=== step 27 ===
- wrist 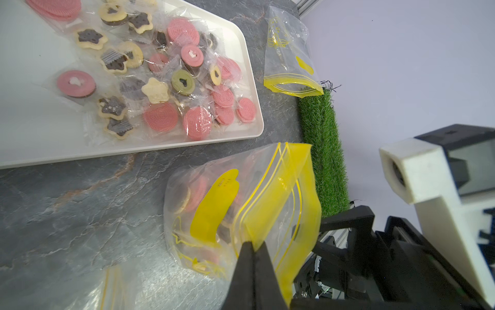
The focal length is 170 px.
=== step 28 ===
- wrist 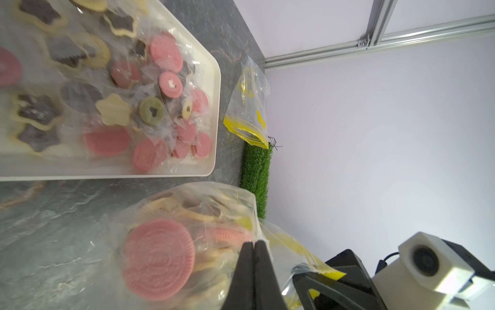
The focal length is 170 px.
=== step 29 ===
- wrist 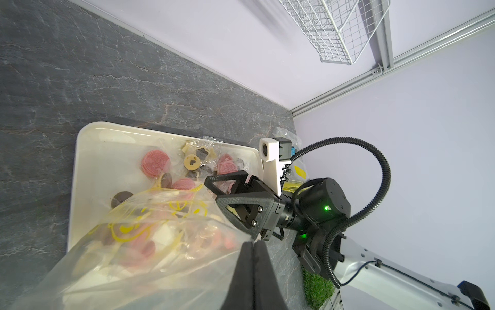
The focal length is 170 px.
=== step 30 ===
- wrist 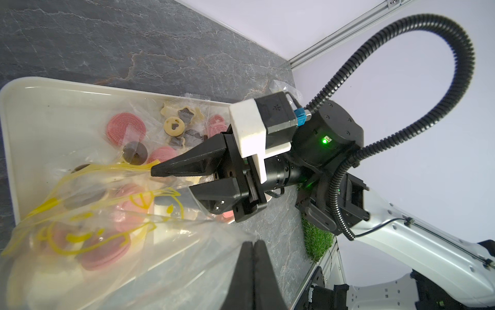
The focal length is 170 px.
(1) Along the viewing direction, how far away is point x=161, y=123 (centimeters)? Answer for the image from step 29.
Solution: The camera is separated from point x=161, y=123 by 33.7 cm.
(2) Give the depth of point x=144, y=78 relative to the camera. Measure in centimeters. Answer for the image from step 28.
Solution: Point x=144, y=78 lies at roughly 19.7 cm from the camera.
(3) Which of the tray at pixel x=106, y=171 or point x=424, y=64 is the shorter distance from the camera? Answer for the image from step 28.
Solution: Depth-wise, of the tray at pixel x=106, y=171 and point x=424, y=64, the nearer is the tray at pixel x=106, y=171.
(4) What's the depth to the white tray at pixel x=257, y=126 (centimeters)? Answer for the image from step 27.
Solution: The camera is separated from the white tray at pixel x=257, y=126 by 36.2 cm.
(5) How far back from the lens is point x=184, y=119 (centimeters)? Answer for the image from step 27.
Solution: Along the camera's viewing axis, point x=184, y=119 is 24.6 cm out.
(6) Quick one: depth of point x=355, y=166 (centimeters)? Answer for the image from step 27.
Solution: Point x=355, y=166 lies at roughly 63.6 cm from the camera.
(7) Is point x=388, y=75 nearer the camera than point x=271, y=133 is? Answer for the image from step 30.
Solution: no
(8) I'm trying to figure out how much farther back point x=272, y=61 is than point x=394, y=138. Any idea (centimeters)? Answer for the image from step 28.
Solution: Along the optical axis, point x=272, y=61 lies beyond point x=394, y=138 by 14.4 cm.
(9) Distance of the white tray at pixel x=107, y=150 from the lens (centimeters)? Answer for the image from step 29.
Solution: The camera sees the white tray at pixel x=107, y=150 at a depth of 25.0 cm.
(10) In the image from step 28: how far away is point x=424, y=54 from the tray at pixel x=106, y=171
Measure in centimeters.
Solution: Point x=424, y=54 lies at a distance from the tray at pixel x=106, y=171 of about 90.0 cm.
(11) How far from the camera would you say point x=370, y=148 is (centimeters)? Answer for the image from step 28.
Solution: The camera is separated from point x=370, y=148 by 62.3 cm.
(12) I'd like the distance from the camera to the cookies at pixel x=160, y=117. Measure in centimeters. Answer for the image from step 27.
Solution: Seen from the camera, the cookies at pixel x=160, y=117 lie at a depth of 23.2 cm.
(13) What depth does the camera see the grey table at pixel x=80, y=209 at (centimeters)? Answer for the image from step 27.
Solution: The grey table at pixel x=80, y=209 appears at a camera distance of 18.4 cm.
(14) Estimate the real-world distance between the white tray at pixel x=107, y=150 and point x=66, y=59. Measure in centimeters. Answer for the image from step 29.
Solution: In the real scene, the white tray at pixel x=107, y=150 and point x=66, y=59 are separated by 13.8 cm, point to point.
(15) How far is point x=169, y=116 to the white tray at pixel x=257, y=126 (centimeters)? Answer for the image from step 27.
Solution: The real-world distance between point x=169, y=116 and the white tray at pixel x=257, y=126 is approximately 17.9 cm.
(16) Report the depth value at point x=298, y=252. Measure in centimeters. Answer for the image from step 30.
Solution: From where the picture was taken, point x=298, y=252 is about 52.6 cm away.
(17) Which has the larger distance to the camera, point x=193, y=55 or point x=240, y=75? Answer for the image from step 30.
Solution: Of point x=193, y=55 and point x=240, y=75, the camera is farther from point x=240, y=75.
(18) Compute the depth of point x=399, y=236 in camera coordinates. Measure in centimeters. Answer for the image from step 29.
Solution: Point x=399, y=236 is at a depth of 62.8 cm.
